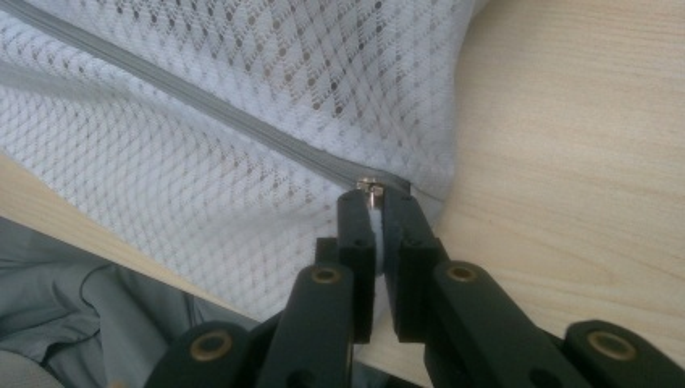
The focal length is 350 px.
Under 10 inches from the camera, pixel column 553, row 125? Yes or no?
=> yes
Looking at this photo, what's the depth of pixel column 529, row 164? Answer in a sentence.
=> The range from the camera to pixel column 529, row 164 is 5.5 inches.
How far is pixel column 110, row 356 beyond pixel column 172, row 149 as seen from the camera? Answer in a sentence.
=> Behind pixel column 172, row 149, at a greater camera distance, sits pixel column 110, row 356, by 3.1 inches.
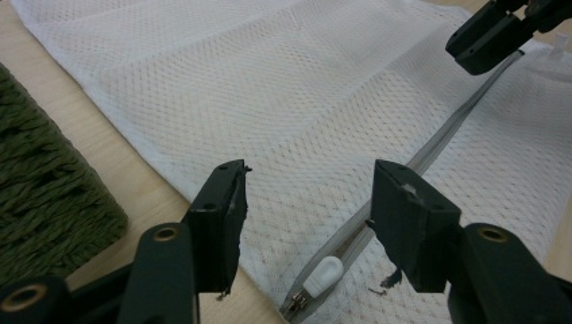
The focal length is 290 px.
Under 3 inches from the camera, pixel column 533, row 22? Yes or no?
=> no
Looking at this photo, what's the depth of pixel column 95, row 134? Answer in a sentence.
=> The range from the camera to pixel column 95, row 134 is 8.0 inches.
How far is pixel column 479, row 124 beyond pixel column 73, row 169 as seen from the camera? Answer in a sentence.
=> Behind pixel column 73, row 169, at a greater camera distance, sits pixel column 479, row 124, by 4.8 inches.
